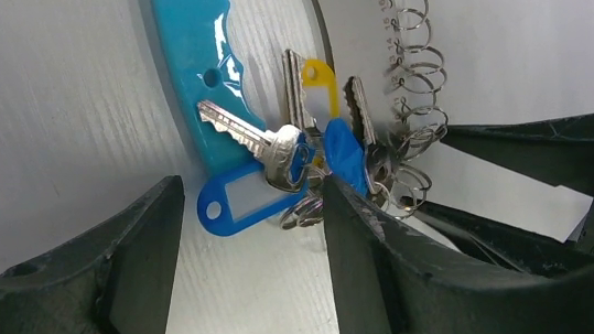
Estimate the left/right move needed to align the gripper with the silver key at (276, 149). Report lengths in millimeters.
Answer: 10 millimetres to the right
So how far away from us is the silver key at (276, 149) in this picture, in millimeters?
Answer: About 160 millimetres
